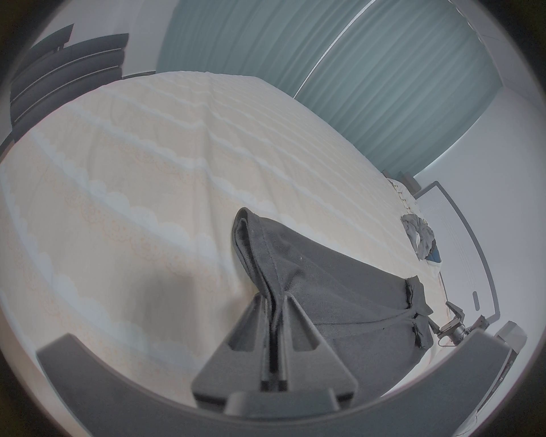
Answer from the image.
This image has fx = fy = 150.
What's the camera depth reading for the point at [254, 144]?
22 cm
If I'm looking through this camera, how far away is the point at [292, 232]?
15 cm
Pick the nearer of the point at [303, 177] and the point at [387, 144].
the point at [303, 177]
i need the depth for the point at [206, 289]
9 cm
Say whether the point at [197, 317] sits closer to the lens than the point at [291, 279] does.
yes
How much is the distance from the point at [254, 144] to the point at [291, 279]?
20 cm
